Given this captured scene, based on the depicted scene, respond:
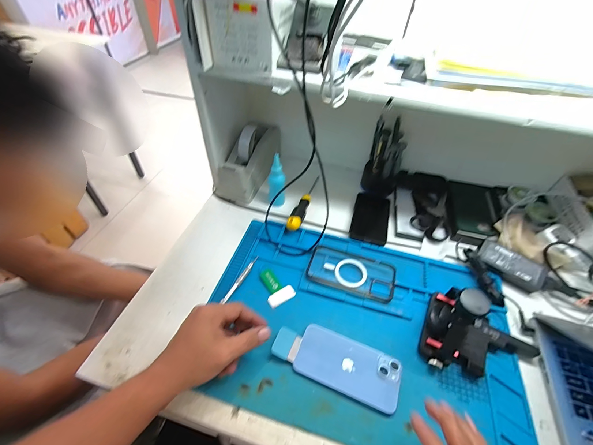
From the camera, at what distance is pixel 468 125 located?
2.150 feet

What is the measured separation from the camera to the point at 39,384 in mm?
474

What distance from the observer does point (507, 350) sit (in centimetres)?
43.5

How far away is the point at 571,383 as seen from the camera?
391 mm

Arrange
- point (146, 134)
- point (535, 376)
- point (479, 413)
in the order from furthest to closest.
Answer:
point (146, 134) > point (535, 376) > point (479, 413)

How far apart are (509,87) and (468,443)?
1.463ft

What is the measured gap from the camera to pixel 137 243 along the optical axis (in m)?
1.803

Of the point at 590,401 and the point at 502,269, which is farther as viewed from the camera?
the point at 502,269

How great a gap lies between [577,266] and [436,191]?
28.0cm

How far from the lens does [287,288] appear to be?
1.579ft

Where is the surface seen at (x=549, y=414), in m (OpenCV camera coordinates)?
(0.337, 0.256, 0.374)

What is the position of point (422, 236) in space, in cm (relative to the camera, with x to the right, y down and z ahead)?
(25.5, 2.9, 56.8)

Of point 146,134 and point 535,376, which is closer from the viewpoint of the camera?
point 535,376

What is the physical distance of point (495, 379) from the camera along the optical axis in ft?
1.309

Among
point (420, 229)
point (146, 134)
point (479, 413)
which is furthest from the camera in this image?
point (146, 134)

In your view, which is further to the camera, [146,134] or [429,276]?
[146,134]

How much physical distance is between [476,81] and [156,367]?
575 millimetres

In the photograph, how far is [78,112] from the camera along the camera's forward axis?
1.268m

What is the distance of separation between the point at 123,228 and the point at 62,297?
1151 mm

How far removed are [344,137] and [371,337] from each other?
0.530 m

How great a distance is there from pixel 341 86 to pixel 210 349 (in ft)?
1.256

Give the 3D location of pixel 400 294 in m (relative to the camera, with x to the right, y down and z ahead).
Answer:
(0.179, 0.124, 0.481)

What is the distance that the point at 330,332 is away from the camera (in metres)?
0.431
